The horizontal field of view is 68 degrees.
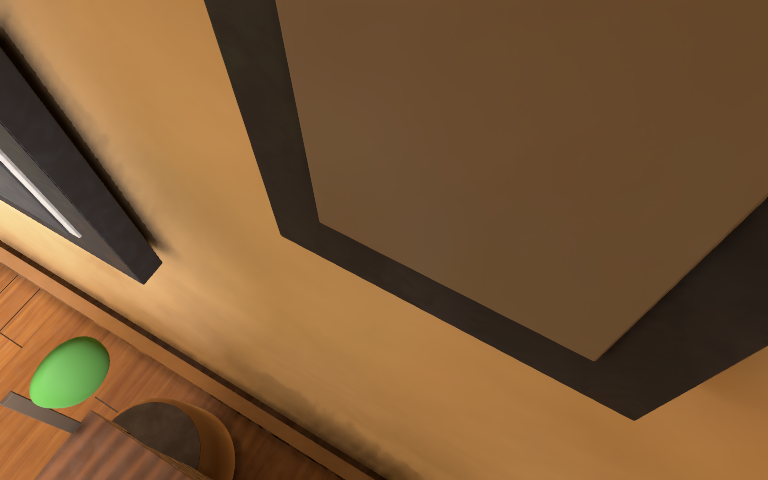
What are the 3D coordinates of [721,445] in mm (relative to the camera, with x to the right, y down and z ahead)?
(289, 176, 491)

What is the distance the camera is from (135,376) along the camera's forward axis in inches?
87.38

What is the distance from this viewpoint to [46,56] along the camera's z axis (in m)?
0.589

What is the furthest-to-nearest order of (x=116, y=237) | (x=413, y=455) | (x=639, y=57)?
1. (x=413, y=455)
2. (x=116, y=237)
3. (x=639, y=57)

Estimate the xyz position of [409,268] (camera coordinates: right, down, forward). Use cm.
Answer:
(1.7, 1.9, 39.1)

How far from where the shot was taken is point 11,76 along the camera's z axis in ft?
1.978

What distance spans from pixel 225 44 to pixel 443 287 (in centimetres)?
20.2

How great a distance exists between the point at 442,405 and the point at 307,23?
0.717 meters

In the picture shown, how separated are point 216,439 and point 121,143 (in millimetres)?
1473

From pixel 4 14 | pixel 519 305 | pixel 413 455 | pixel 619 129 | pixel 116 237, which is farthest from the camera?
pixel 413 455

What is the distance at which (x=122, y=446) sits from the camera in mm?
1367

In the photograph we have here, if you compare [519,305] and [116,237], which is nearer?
[519,305]

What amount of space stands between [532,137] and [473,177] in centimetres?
4.5

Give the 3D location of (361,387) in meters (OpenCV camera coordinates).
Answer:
(-0.041, 0.271, 1.055)

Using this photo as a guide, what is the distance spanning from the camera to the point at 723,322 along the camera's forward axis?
26.1cm

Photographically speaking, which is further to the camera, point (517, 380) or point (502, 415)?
point (502, 415)

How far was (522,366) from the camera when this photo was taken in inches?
22.89

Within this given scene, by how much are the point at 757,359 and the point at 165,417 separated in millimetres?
1819

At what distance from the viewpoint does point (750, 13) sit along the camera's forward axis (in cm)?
14.8

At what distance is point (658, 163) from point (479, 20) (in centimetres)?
8.0

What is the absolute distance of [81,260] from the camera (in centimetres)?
166.9

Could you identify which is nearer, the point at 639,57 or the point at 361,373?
the point at 639,57

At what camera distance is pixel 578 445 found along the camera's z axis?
0.683 m
